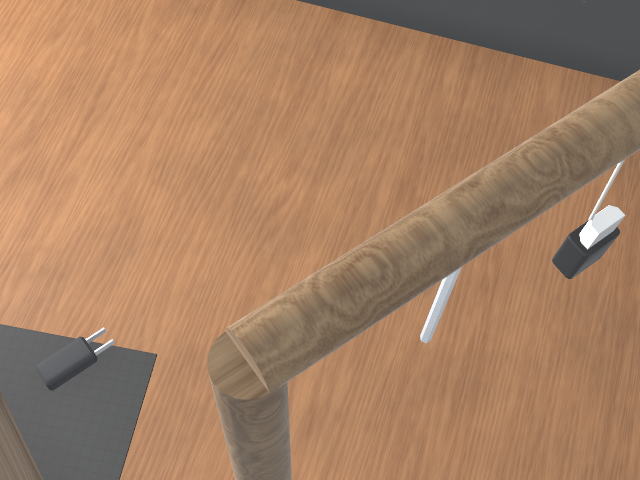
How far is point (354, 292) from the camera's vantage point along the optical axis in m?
0.28

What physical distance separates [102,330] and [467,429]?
11.73 inches

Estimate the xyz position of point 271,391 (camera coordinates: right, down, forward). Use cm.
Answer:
(-1.4, 4.5, 27.3)

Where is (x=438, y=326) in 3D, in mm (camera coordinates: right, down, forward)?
(97, 71, 757)

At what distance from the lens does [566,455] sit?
2.318 ft

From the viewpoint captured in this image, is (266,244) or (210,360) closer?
(210,360)

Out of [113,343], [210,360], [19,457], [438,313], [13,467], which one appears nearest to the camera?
[210,360]

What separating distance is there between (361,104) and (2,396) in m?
0.41

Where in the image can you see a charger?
(70, 360)

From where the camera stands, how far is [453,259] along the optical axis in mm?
289

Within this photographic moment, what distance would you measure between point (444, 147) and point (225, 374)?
23.61 inches

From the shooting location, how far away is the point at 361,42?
90.3 centimetres

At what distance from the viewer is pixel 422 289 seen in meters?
0.29

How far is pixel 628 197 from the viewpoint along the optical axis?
821 mm

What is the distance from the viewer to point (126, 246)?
2.588 feet

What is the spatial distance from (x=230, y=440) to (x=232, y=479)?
39.4cm

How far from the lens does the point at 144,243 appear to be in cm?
79.1

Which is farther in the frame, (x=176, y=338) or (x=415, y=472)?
(x=176, y=338)
